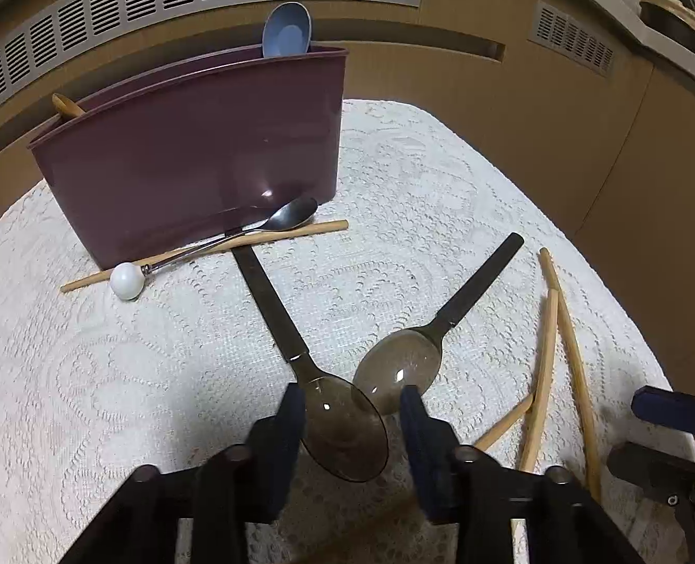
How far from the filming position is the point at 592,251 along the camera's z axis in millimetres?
663

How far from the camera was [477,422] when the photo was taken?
127 millimetres

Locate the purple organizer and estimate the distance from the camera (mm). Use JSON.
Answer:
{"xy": [204, 164], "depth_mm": 156}

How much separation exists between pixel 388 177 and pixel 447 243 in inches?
3.11

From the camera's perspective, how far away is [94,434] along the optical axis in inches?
4.24

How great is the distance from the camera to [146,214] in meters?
0.159

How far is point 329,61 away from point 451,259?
0.449 feet

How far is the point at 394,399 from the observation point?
0.133 m

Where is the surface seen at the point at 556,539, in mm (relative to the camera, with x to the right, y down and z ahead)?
(44, 53, 40)

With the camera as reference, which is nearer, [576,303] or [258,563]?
[258,563]

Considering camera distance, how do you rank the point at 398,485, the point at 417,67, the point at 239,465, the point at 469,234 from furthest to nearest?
the point at 417,67 → the point at 469,234 → the point at 398,485 → the point at 239,465

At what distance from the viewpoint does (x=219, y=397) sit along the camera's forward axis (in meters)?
0.129

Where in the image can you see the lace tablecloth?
(89, 398)

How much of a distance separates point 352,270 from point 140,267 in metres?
0.126

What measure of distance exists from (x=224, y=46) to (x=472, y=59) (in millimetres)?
310

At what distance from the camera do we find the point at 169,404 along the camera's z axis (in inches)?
4.88

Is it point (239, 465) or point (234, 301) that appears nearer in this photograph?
point (239, 465)

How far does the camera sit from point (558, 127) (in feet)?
1.533

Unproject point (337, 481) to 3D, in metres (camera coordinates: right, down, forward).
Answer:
(-0.004, 0.079, 0.110)
